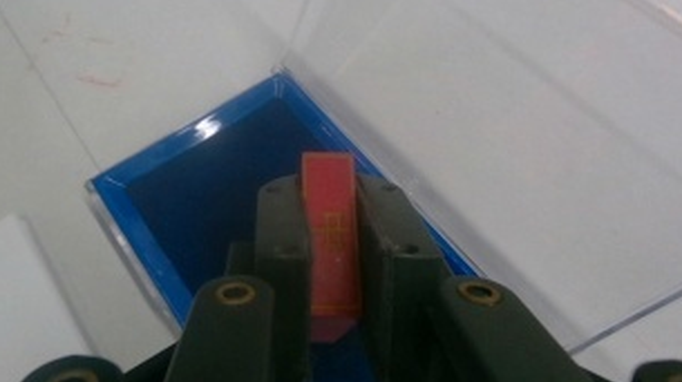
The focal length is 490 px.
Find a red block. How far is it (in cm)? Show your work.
Location: (327, 173)
Endpoints: (327, 152), (335, 339)
Size in the image = √((335 - 327)² + (339 - 152)²) = 187 px
Real size ≈ 4.1 cm
Distance = focal length · real size / size in the image = 490 · 4.1 / 187 = 10.7 cm
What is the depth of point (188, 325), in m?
0.064
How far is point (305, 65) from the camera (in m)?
0.211
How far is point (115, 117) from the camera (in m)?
0.199
